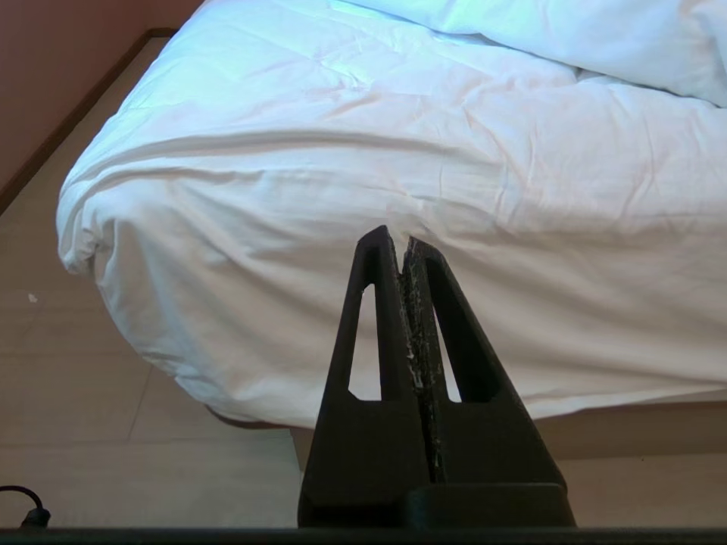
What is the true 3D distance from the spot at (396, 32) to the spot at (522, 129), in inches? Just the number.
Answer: 11.7
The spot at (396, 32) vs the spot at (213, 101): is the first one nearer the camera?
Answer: No
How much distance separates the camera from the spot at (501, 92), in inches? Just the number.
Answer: 20.4
